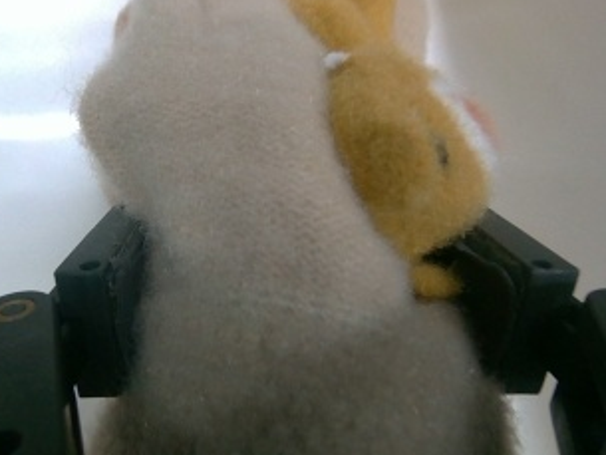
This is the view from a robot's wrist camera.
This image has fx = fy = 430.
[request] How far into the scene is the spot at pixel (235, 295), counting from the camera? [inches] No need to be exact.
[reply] Around 3 in.
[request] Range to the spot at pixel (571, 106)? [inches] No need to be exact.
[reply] I'd say 7 in.
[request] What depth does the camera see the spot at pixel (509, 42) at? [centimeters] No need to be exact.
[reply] The spot at pixel (509, 42) sits about 18 cm away.
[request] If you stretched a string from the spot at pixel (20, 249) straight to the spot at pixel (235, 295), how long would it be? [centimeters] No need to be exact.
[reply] I get 9 cm.
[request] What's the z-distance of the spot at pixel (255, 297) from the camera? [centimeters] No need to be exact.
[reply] The depth is 7 cm.
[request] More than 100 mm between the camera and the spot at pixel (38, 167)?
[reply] yes
